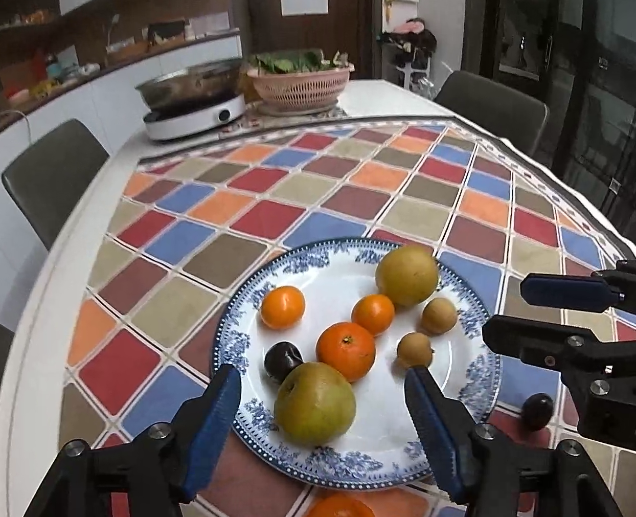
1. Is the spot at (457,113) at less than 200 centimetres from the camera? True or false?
True
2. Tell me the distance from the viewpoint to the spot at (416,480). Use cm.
14.1 centimetres
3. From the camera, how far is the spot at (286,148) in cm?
51.5 centimetres
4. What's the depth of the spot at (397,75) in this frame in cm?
186.5 centimetres
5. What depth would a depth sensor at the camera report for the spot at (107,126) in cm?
142.1 centimetres
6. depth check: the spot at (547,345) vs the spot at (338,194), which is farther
The spot at (338,194)
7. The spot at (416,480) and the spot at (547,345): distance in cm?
11.0 centimetres
